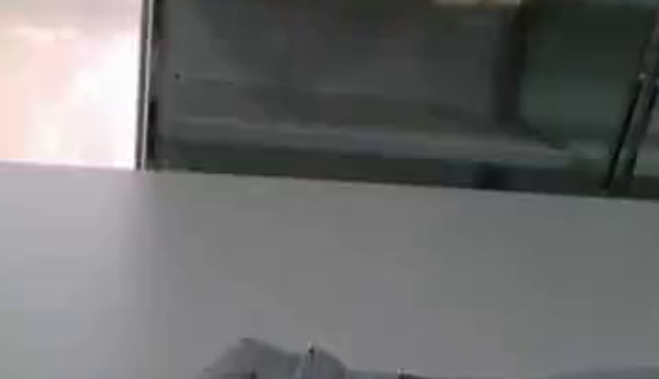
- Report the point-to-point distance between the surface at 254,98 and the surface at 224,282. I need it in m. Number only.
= 1.03
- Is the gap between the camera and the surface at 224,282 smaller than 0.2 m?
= nope
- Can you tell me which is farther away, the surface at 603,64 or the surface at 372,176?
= surface at 372,176
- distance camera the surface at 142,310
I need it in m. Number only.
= 0.36
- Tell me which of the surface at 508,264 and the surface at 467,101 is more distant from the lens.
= surface at 467,101
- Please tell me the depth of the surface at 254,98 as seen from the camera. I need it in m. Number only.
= 1.39
